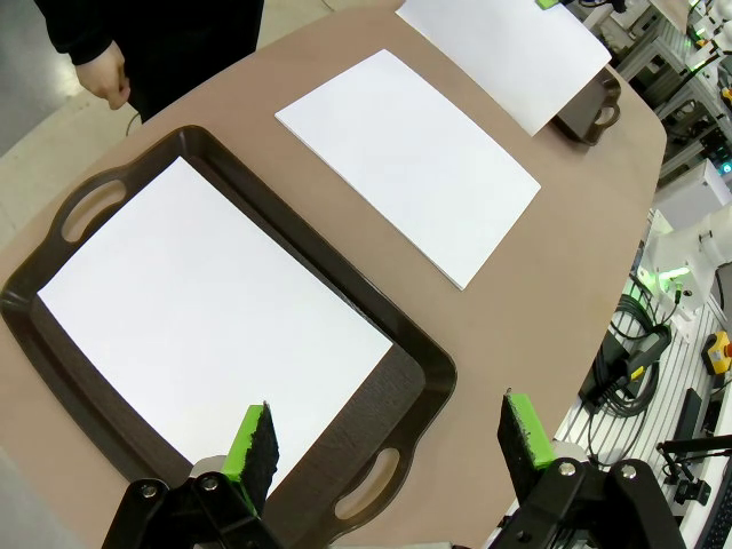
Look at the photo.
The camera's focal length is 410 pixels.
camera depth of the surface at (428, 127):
51 cm.
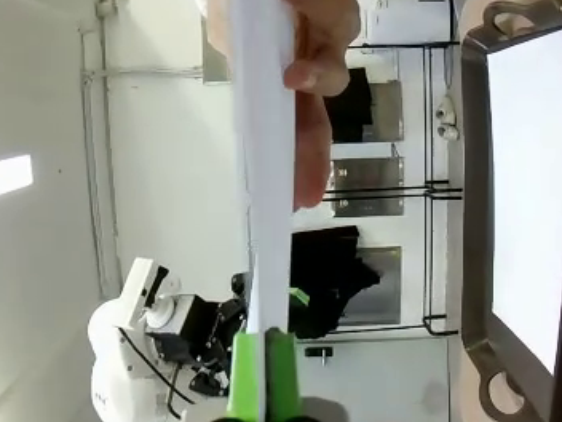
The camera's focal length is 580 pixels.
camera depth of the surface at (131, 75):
464 cm.
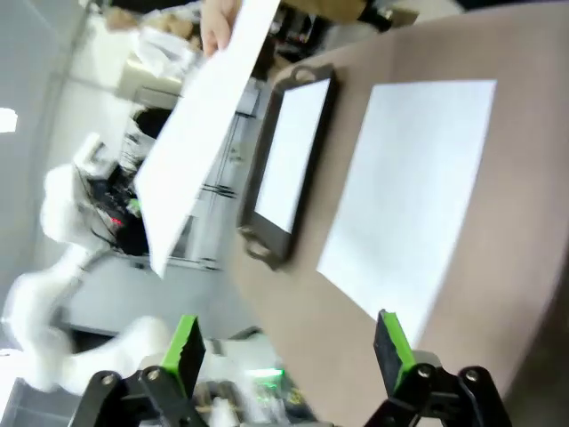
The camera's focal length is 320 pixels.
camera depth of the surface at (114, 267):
461 cm.
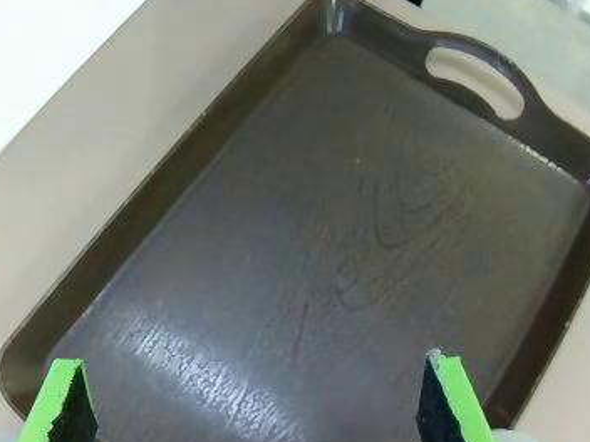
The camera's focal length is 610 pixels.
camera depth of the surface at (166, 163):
40 cm.
